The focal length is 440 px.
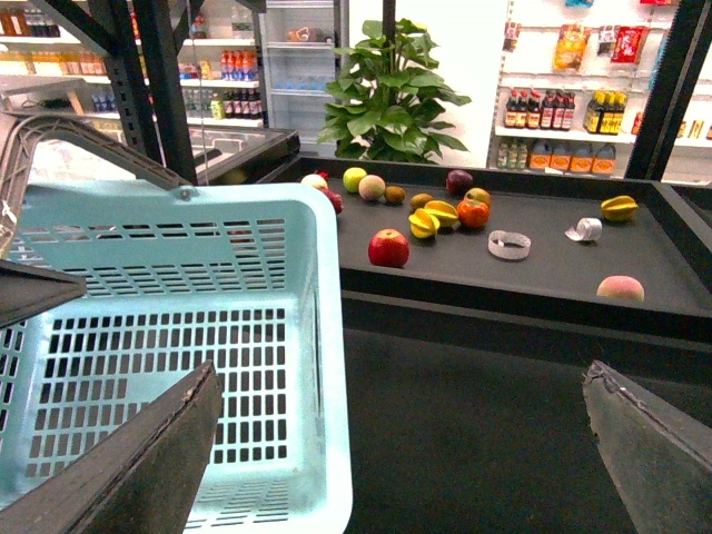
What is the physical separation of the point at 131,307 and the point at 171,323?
1.93 inches

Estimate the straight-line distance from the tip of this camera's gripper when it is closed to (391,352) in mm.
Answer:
671

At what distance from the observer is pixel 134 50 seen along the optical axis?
2.406 feet

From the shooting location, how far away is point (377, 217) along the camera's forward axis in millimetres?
1252

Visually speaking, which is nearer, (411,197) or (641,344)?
(641,344)

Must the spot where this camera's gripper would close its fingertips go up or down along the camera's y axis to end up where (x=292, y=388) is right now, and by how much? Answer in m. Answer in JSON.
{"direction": "down", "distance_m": 0.102}

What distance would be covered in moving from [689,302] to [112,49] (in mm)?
1138

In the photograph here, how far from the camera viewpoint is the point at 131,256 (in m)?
0.408

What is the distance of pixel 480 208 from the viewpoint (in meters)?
1.175

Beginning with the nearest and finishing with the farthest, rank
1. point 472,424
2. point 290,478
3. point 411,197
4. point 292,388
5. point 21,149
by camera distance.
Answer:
point 21,149 → point 290,478 → point 292,388 → point 472,424 → point 411,197

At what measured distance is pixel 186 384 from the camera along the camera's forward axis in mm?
88

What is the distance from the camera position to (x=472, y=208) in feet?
3.859

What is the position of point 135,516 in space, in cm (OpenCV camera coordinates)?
(-3.6, 4.0, 7.2)

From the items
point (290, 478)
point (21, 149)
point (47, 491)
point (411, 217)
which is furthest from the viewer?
point (411, 217)

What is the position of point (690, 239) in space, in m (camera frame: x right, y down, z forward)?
(0.729, -0.071, 0.958)

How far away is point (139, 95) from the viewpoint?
764 millimetres

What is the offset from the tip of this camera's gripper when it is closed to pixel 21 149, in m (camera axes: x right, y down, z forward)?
(-0.190, -0.089, 0.138)

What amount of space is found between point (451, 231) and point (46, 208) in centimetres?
96.5

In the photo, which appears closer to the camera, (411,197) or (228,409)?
(228,409)

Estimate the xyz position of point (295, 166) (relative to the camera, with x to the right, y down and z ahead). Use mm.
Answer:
(-206, -357, 1497)

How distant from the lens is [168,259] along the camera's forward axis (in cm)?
41.9

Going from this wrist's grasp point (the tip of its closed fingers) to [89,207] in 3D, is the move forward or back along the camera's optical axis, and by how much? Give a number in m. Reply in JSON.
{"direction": "forward", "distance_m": 0.243}

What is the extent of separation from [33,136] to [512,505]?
59.1 cm

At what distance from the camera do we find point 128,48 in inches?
28.38

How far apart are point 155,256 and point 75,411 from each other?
7.55 inches

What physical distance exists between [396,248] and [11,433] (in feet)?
2.450

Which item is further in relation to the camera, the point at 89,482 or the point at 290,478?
the point at 290,478
